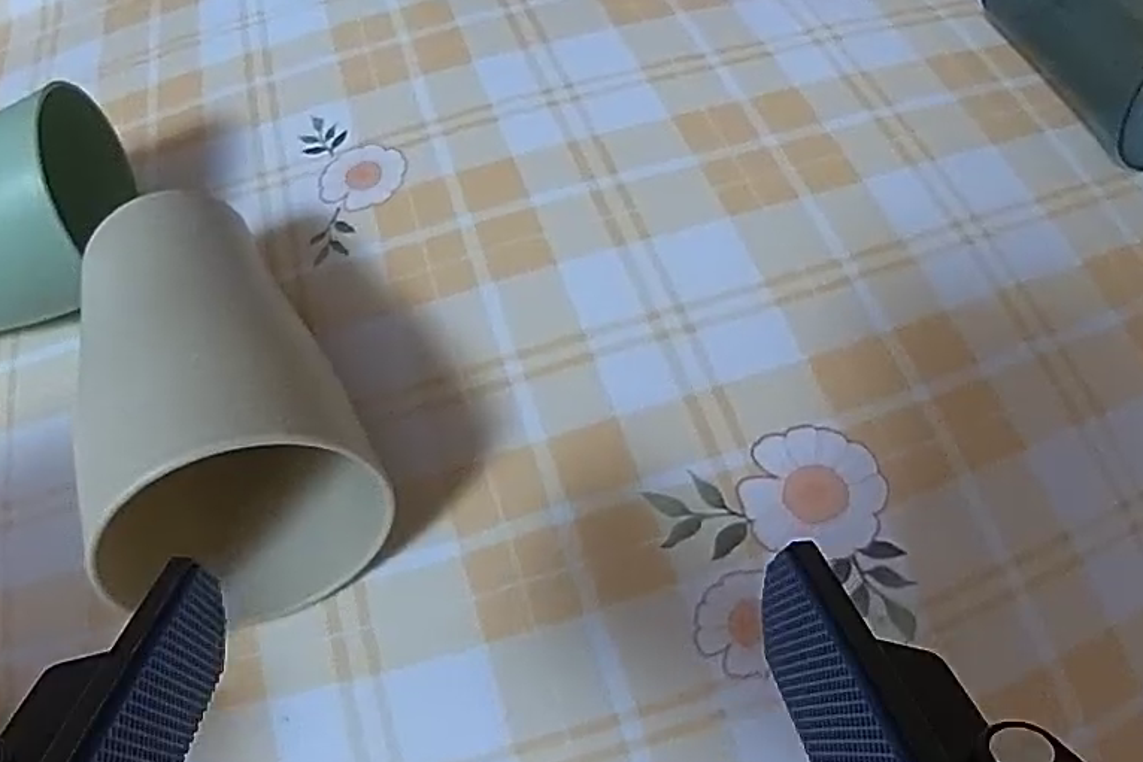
Operator: Taking the beige cup at pixel 221,446 as the fixed target, in which direction, right or left, must the dark teal translucent cup at pixel 1125,36 travel within the frame?
Options: left | right
Robot: left
Operator: Which direction in the image, down or up, should the beige cup at pixel 221,446 be moved toward the dark teal translucent cup at pixel 1125,36?
Options: up | down
Robot: up
